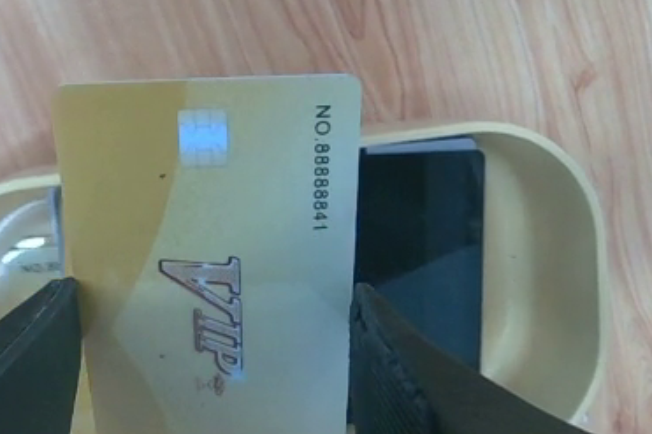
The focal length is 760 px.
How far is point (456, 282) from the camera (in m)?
0.234
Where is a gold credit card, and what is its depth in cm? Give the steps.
Pixel: (202, 162)
Opposite edges: (68, 273), (353, 262)
Size in pixels = √((353 - 68)² + (273 - 262)²) = 285 px
True size ≈ 5.4 cm
Depth = focal length · true size / size in pixels = 760 · 5.4 / 285 = 14.4 cm
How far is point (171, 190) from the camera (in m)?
0.136
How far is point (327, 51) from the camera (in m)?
0.233
